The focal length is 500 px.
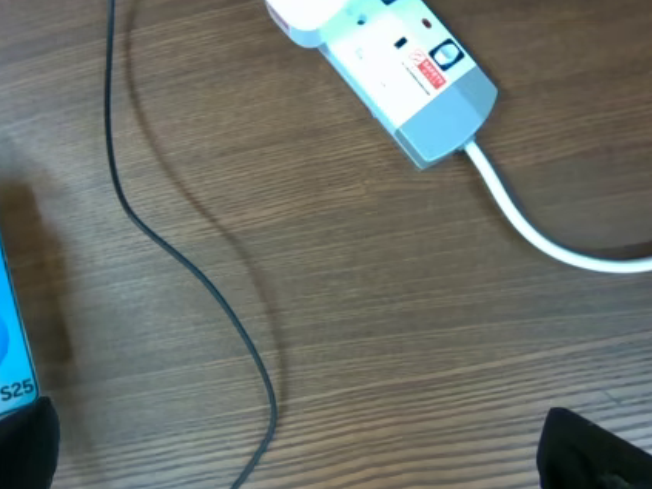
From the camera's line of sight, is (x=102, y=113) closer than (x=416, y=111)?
No

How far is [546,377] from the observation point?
33.1cm

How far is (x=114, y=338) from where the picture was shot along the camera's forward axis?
0.337 m

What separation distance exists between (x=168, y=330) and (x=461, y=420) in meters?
0.204

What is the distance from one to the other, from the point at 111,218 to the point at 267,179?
0.367ft

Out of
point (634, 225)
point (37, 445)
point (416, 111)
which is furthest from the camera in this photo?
point (634, 225)

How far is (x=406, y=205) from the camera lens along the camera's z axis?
33.4 cm

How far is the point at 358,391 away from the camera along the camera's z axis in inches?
13.12

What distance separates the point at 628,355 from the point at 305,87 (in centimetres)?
27.3

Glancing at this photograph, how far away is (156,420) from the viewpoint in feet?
1.102

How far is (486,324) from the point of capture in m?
0.332

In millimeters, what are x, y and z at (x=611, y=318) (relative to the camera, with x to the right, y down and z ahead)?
(183, 48, 330)

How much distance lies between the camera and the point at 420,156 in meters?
0.313

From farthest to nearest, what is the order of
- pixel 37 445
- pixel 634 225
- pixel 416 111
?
pixel 634 225
pixel 416 111
pixel 37 445

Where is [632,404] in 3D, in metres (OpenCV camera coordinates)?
(0.196, 0.103, 0.329)

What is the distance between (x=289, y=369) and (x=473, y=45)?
0.247 meters

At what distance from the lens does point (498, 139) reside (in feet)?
1.094

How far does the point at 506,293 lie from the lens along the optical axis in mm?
332

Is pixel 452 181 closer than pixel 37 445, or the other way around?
pixel 37 445

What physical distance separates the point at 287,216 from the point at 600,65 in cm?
22.6

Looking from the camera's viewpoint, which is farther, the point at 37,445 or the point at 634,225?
the point at 634,225

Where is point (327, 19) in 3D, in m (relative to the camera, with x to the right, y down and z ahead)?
(0.001, -0.128, 0.286)

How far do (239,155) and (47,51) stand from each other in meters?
0.159
